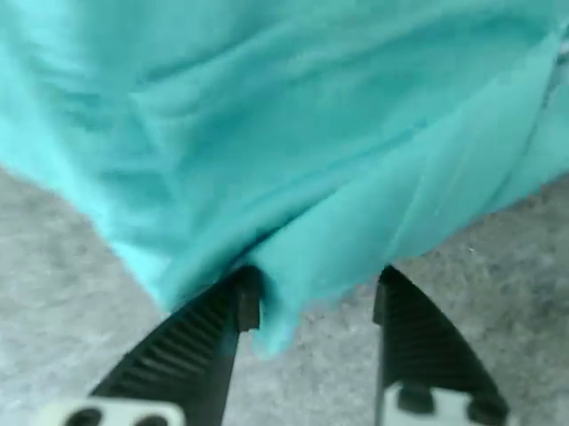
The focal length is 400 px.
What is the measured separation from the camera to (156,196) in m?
0.11

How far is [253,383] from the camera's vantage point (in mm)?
158

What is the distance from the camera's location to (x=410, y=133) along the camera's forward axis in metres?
0.12

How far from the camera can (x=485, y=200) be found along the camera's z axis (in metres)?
0.12

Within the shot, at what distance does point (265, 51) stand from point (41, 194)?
8.8cm

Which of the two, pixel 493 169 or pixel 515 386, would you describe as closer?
pixel 493 169

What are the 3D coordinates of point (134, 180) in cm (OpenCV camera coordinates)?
(-4.0, -0.9, 10.9)

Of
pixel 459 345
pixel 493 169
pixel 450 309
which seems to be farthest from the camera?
pixel 450 309

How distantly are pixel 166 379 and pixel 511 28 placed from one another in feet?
0.40

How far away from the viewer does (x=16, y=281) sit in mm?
143

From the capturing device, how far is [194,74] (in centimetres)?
10.0

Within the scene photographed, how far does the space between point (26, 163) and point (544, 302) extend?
0.558 ft

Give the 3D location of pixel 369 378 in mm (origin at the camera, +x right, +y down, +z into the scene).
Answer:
(34, 65, 158)

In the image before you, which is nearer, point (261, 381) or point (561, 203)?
point (561, 203)

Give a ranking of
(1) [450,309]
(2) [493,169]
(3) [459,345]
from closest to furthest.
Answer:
(3) [459,345] → (2) [493,169] → (1) [450,309]

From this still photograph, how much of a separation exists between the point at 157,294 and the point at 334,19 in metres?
0.09

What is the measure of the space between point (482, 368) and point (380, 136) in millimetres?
65

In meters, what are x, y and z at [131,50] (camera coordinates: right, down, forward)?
(-0.035, -0.037, 0.091)

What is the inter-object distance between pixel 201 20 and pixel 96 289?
99 mm

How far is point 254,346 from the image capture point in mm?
152

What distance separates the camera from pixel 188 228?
0.394 ft

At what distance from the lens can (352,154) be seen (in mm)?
118

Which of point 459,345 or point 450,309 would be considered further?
point 450,309
